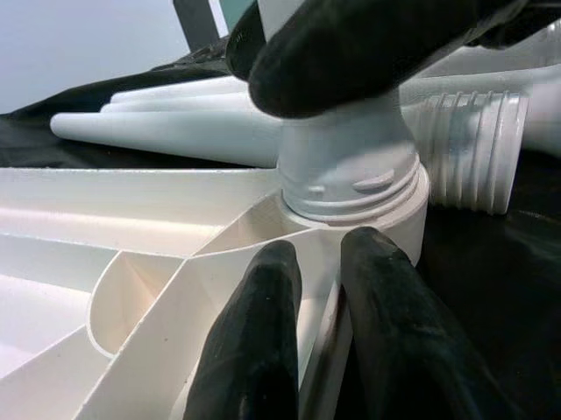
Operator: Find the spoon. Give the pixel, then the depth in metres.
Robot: I can't tell, because I don't see any spoon.
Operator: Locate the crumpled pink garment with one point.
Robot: The camera can't see the crumpled pink garment from here.
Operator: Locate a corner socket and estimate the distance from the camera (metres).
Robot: column 351, row 188, 0.108 m
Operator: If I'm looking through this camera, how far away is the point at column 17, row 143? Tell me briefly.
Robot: I'd say 0.397 m.
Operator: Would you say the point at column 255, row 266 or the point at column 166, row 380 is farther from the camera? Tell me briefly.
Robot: The point at column 166, row 380 is the more distant one.
